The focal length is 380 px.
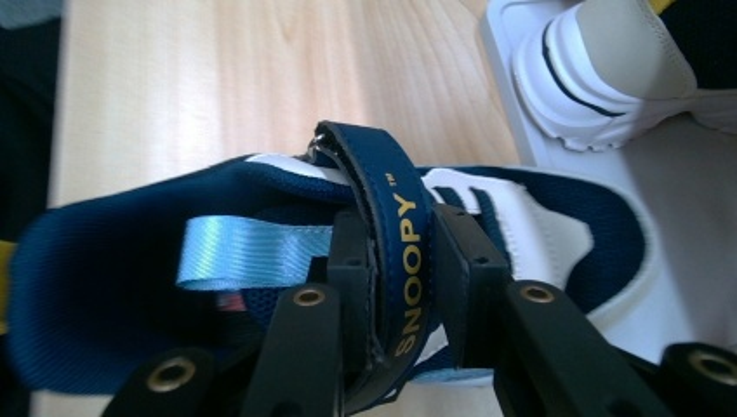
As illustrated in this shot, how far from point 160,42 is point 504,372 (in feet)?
0.81

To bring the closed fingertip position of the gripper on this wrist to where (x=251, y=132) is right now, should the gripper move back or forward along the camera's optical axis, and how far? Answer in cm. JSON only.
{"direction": "forward", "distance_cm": 9.8}

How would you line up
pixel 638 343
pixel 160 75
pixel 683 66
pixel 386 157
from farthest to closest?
pixel 160 75, pixel 638 343, pixel 683 66, pixel 386 157

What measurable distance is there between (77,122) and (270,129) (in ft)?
0.34

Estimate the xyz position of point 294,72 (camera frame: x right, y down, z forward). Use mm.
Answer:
(-44, -81, 224)

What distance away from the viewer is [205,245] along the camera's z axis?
108 millimetres

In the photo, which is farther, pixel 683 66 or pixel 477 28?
pixel 477 28

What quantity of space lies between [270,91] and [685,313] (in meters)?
0.26

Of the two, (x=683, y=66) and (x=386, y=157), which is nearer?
(x=386, y=157)

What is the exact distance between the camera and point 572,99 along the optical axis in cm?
19.3

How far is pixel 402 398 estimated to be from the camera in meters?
0.18

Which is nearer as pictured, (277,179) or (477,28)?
(277,179)

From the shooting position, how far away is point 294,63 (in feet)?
0.74

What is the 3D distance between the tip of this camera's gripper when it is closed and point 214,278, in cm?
5.7

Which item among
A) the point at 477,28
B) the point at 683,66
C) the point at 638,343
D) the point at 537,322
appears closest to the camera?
the point at 537,322

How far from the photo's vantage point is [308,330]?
59 millimetres

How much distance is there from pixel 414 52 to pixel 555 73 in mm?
85

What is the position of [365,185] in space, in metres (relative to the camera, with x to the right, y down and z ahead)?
(0.000, -0.005, 0.089)

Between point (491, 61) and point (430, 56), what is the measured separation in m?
0.04

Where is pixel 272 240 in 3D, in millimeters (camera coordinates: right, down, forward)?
(-29, 10, 114)

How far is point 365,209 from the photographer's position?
0.09m

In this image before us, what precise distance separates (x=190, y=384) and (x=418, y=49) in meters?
0.23

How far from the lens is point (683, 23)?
6.00 inches

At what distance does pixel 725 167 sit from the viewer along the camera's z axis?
22.5cm

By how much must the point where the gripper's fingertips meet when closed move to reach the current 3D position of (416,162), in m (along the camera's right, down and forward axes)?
(0.019, -0.033, 0.103)

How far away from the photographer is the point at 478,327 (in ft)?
0.23

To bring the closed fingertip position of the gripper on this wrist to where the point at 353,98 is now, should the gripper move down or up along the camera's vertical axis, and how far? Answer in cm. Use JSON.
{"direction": "up", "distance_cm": 7.2}
